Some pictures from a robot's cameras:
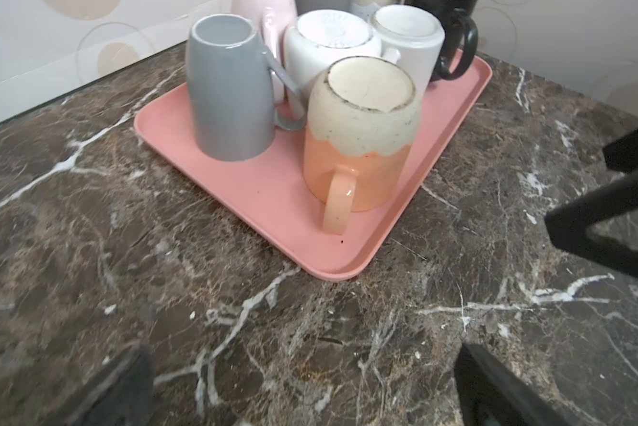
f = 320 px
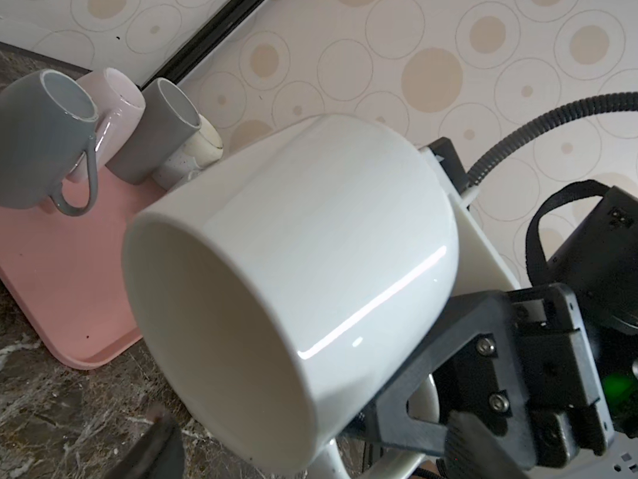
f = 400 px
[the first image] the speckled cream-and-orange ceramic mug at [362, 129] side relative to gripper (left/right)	right
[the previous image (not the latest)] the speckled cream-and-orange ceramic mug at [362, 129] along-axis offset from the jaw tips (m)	0.15
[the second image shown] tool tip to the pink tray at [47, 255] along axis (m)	0.24
